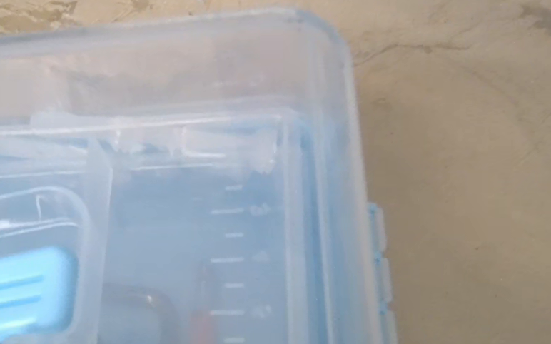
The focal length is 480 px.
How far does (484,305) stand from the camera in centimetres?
22.0

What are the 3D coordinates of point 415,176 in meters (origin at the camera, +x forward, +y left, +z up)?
(0.250, -0.064, -0.004)

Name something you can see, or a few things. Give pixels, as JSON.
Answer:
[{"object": "clear lid", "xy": [99, 75]}]

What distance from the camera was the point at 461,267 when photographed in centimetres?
22.8

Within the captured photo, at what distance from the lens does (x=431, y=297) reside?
0.726 feet

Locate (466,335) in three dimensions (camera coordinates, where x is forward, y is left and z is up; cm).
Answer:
(21.4, -7.8, -6.6)

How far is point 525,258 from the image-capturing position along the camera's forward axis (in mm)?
231

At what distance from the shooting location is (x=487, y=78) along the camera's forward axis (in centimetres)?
27.7

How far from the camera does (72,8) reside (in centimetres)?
30.8

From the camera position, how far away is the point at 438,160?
25.4cm

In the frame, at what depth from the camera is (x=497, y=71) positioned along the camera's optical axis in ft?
0.914
